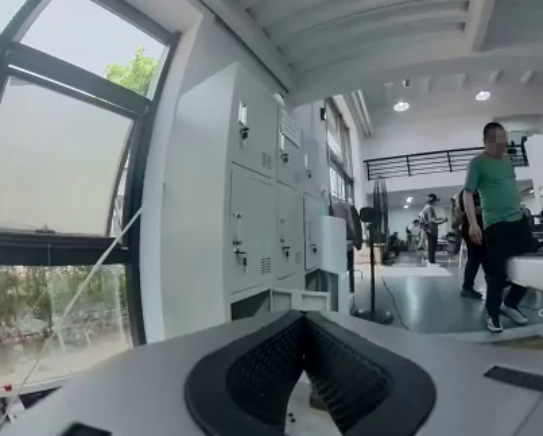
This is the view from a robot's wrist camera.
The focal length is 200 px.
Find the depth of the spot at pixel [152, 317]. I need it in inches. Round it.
37 inches.
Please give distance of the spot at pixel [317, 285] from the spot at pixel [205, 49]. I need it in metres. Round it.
1.79 metres.
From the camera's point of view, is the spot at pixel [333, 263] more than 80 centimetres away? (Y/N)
Y.
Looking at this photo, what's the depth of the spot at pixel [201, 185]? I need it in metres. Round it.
0.75 metres.
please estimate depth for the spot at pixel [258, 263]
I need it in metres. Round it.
0.81 metres.
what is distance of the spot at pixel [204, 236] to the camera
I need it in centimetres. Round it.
71 centimetres.
